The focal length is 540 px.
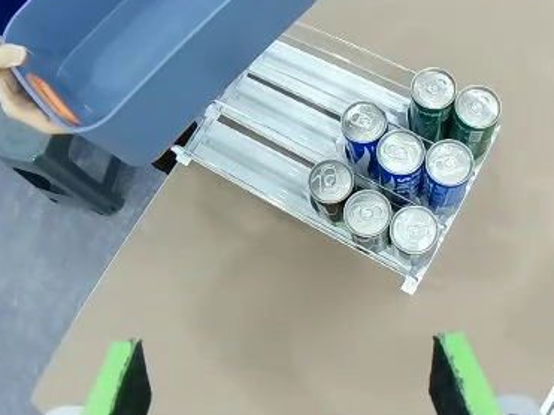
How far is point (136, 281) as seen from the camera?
738mm

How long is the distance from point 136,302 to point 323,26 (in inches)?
19.19

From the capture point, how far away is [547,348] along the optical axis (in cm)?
59.8

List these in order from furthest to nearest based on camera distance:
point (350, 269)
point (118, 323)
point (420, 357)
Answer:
point (118, 323) > point (350, 269) > point (420, 357)

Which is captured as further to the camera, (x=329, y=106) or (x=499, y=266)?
(x=329, y=106)

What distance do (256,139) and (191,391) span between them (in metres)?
0.358

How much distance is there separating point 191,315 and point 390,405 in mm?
285

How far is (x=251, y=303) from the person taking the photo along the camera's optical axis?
0.696 m

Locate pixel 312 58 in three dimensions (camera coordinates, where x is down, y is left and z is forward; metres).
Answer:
(-0.216, -0.052, 0.760)

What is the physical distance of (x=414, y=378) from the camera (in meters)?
0.627

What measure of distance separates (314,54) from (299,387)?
46.6cm

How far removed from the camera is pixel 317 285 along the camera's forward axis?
26.87 inches

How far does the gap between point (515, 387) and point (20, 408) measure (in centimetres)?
166.2

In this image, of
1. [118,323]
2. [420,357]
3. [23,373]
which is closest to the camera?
[420,357]

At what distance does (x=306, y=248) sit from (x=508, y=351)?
0.956 ft

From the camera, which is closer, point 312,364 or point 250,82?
point 312,364

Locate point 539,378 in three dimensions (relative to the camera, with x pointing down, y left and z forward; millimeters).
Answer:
(216, -324, 591)

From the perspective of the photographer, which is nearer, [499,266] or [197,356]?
[499,266]

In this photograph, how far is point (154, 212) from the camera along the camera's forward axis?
2.487 feet

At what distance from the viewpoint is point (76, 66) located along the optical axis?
55.5cm

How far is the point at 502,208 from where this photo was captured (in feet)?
2.144

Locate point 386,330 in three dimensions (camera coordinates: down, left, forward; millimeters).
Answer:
(154, -135, 650)

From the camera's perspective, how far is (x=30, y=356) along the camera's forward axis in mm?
1696
